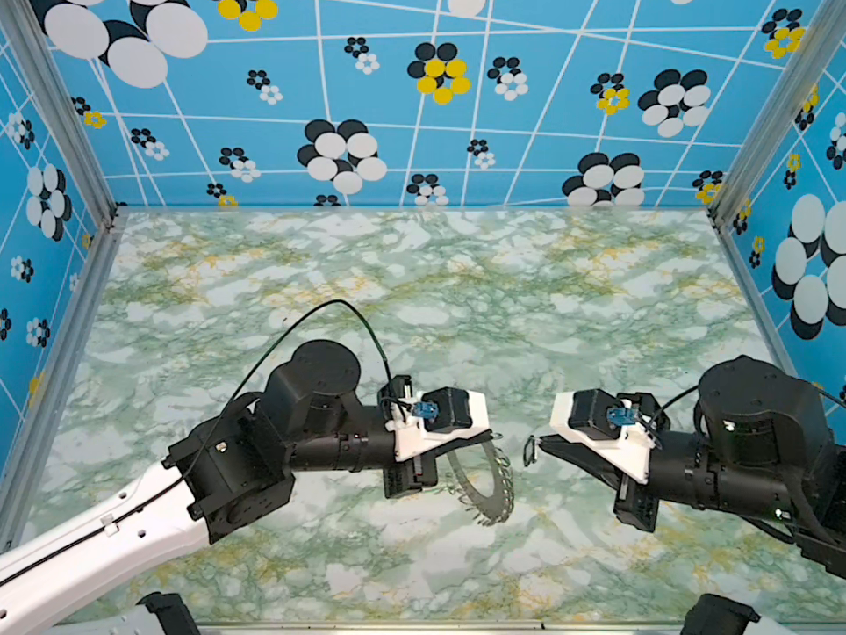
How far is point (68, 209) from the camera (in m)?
1.145
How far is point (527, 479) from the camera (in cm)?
89.8
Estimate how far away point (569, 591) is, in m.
0.808
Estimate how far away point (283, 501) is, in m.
0.529
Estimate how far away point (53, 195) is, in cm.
108.9
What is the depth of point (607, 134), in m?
1.133
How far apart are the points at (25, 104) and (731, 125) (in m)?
1.160
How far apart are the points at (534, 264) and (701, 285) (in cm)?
28.1
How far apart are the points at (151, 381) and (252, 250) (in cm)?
29.4
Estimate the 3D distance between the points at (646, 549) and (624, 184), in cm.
66.0
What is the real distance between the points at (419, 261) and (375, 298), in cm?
11.2
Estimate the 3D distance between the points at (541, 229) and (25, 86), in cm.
89.6
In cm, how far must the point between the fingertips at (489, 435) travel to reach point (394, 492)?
10.9
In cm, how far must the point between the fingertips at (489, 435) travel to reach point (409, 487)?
11.2
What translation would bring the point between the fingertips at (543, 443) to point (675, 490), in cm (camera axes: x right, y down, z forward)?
7.7, 0.9, -10.2
